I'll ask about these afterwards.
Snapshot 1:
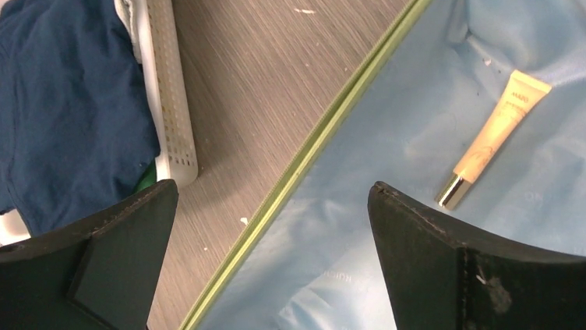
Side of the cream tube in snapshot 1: right.
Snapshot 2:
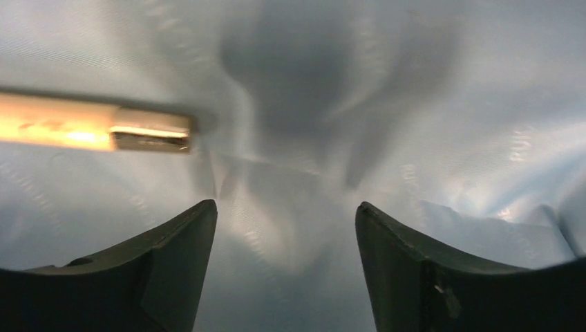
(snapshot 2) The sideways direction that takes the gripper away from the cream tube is right.
